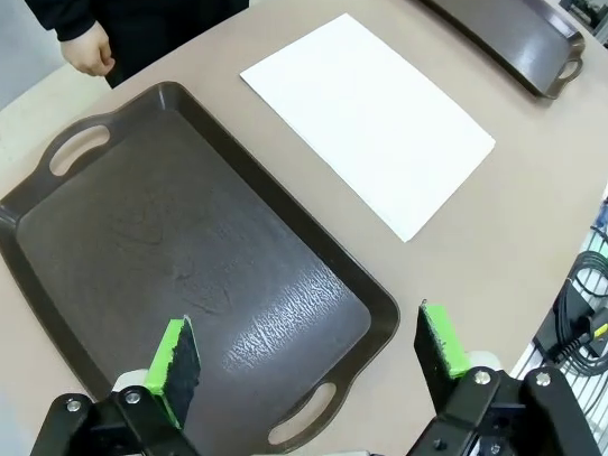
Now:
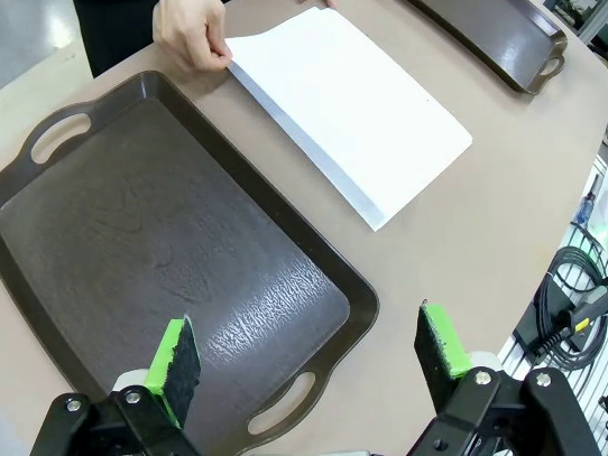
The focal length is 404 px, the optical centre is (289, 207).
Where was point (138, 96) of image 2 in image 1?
[157, 108]
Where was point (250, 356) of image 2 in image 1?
[271, 367]
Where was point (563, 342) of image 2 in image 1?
[582, 348]
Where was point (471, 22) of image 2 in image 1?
[489, 26]
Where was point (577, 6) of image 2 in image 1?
[593, 4]
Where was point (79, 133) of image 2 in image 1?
[97, 145]
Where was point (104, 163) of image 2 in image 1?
[124, 174]
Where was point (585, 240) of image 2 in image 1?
[604, 244]
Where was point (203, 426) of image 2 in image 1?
[224, 436]
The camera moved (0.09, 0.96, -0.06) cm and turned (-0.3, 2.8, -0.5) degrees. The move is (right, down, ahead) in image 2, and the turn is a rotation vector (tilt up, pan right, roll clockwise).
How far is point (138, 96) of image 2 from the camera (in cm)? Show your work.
In image 1: (157, 108)
Lens distortion: too large to triangulate
Depth ≈ 46.0 cm
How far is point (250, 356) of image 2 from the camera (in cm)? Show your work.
In image 1: (271, 367)
Lens distortion: too large to triangulate
Depth ≈ 38.0 cm
